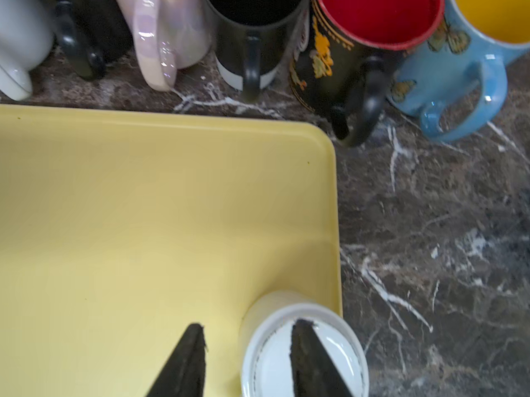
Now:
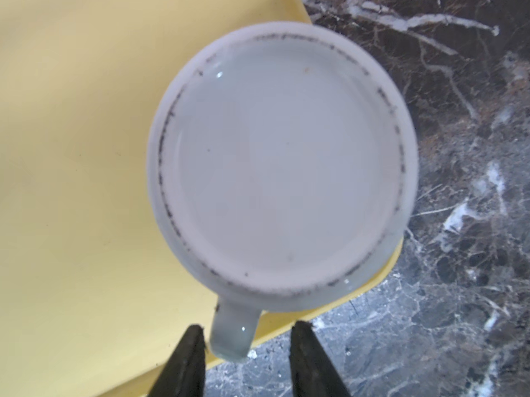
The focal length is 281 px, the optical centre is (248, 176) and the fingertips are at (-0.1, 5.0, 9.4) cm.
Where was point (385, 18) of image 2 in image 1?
[378, 286]
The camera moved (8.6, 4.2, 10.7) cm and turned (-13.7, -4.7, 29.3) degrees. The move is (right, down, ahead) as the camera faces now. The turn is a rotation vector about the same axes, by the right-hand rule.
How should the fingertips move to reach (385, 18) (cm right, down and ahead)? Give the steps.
In image 1: (378, 286)
Lens distortion: small, but non-square pixels can throw off triangulation
Estimated depth ~ 15.9 cm
Right of the camera ~ 7.8 cm
Down from the camera ~ -8.4 cm
From the fingertips = (right, down, depth) - fingertips = (7.8, -8.4, 15.9) - (-0.1, 5.0, 9.4) = (7.9, -13.4, 6.5) cm
Between the fingers? no
